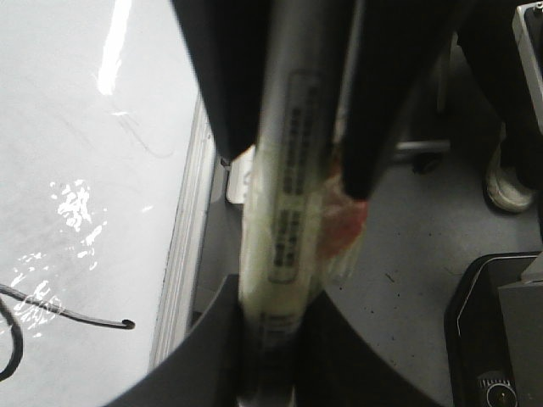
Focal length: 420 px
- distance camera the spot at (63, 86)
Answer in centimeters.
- 25.3 cm
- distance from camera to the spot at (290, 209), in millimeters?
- 83 mm
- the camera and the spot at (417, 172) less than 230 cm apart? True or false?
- True
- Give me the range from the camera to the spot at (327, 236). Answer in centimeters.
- 9.5 cm
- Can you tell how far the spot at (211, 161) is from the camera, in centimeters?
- 28.9 cm
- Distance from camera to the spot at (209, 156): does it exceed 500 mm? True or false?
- False
